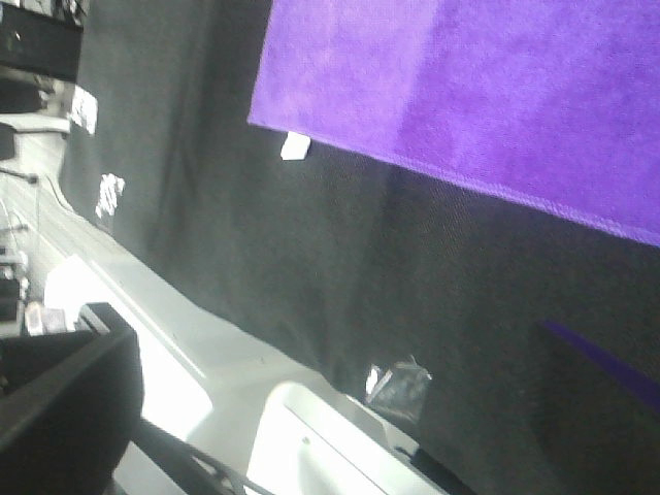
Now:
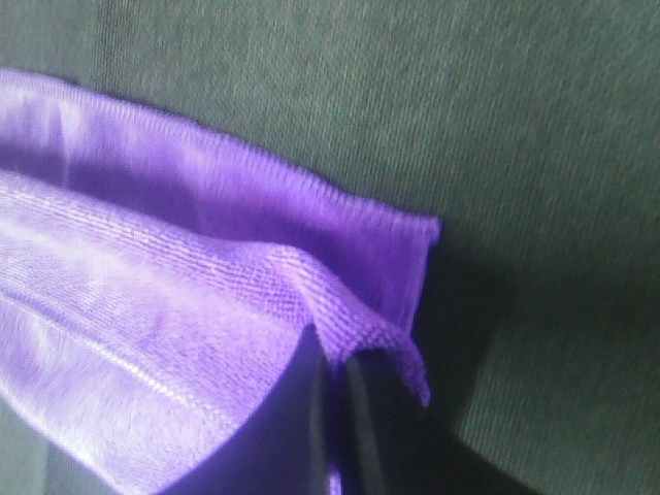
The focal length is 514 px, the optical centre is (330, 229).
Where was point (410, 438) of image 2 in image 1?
on the gripper
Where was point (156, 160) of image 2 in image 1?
out of view
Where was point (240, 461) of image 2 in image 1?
on the gripper
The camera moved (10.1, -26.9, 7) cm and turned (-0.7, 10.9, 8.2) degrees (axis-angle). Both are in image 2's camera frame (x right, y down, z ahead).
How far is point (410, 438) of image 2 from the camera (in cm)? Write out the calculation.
Same point in image 1: it moves with the camera, so can't triangulate
Estimated depth ≈ 7.3 cm
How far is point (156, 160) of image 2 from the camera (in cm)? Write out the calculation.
Same point in image 1: out of view, so can't triangulate
Estimated depth ≈ 18.9 cm
